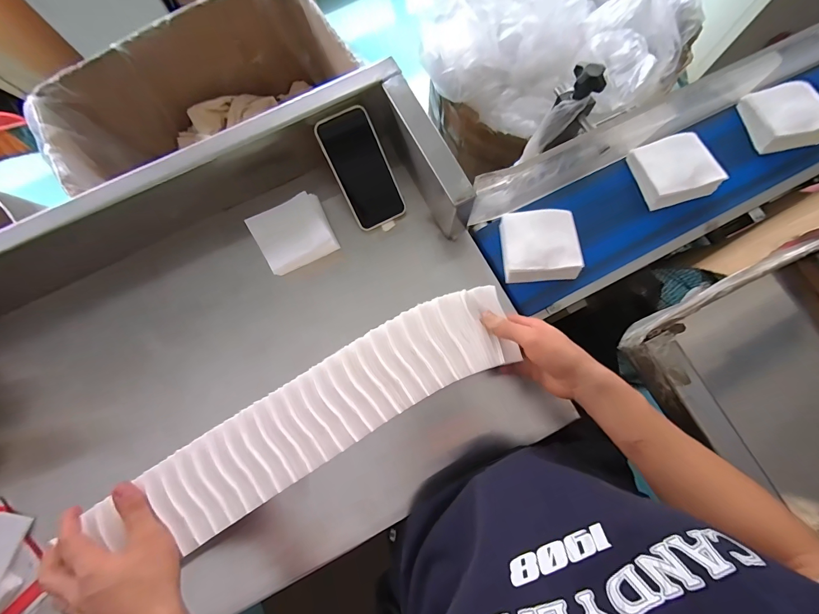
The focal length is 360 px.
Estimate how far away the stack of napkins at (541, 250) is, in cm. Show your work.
Edge pixels: (501, 247), (581, 247)
Real size across the line of sight ≈ 11.2 cm
Size in pixels = 581 - 501 = 80 px
Distance = focal length * real size / size in pixels = 360 * 11.2 / 80 = 50.4 cm
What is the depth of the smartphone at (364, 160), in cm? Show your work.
Edge pixels: (336, 114), (385, 224)
Real size across the line of sight ≈ 17.1 cm
Size in pixels = sqrt((385 - 336)^2 + (224 - 114)^2) = 120 px
Distance = focal length * real size / size in pixels = 360 * 17.1 / 120 = 51.3 cm
